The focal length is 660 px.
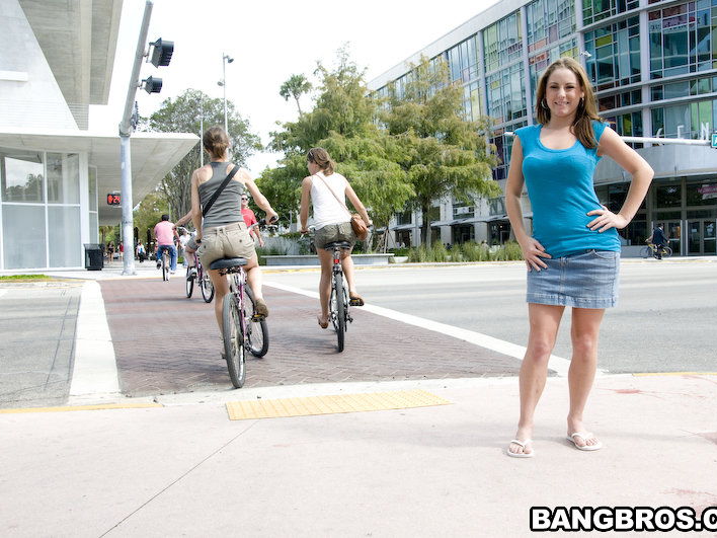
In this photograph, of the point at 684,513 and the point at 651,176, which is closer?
the point at 684,513

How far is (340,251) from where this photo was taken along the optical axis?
639cm

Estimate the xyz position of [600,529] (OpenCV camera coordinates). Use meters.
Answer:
(0.88, 0.94, 2.38)

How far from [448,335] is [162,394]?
11.0 ft

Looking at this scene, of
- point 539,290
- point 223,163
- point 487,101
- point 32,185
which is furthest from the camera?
point 487,101

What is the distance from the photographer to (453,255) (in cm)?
3297

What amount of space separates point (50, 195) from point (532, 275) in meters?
26.1

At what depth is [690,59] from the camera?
119ft

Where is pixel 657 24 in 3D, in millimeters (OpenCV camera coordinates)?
(16867, -13756, 36894)

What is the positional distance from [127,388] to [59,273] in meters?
20.7

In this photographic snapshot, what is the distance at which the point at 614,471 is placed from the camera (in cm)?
285

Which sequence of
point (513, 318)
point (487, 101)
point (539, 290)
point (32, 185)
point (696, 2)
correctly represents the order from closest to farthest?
1. point (539, 290)
2. point (513, 318)
3. point (32, 185)
4. point (696, 2)
5. point (487, 101)

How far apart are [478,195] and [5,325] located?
34733 mm

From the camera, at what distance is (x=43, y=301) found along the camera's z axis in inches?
491

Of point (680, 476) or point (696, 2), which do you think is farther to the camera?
point (696, 2)

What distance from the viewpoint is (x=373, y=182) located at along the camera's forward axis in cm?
3180

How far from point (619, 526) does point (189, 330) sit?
248 inches

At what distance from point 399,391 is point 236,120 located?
53322 mm

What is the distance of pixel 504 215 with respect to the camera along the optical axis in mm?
48715

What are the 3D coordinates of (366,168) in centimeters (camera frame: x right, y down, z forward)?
(38, -499, 3291)

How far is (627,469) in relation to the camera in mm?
2870

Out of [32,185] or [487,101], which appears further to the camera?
[487,101]

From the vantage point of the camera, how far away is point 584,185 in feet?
10.0
